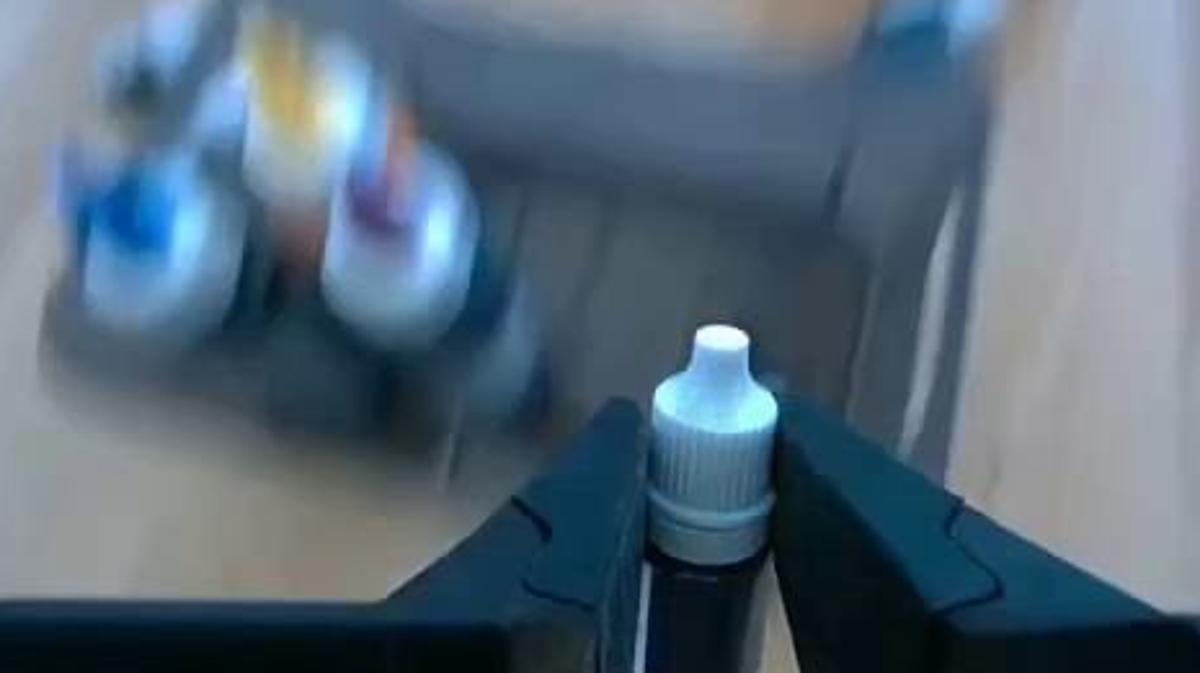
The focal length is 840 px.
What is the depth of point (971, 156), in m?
0.281
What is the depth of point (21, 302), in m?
0.289
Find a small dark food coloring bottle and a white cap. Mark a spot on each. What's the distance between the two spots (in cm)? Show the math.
Small dark food coloring bottle: at (705, 576), depth ~ 9.1 cm
White cap: at (710, 498), depth ~ 8.8 cm
Gap across the image ~ 0.9 cm
Depth gap = 9.1 - 8.8 = 0.3 cm
Straight-line distance = sqrt(gap across the image**2 + depth gap**2) = sqrt(0.9**2 + 0.3**2) = 0.9 cm
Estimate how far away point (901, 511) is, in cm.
7.0
